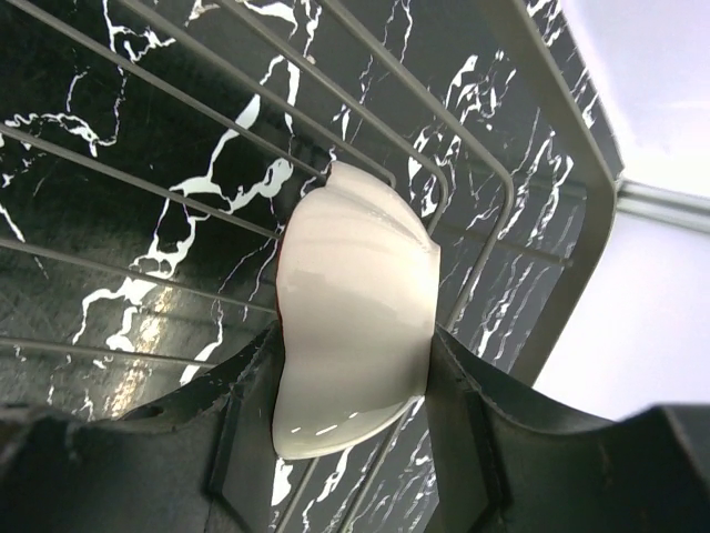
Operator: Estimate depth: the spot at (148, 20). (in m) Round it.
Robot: 0.14m
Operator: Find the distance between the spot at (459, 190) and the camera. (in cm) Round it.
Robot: 28cm
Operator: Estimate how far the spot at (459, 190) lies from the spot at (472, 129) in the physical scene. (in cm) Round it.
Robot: 4cm
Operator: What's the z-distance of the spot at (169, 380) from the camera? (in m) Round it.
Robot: 0.20m
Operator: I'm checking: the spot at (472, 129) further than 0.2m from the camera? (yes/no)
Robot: Yes
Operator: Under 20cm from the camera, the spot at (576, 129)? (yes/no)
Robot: Yes
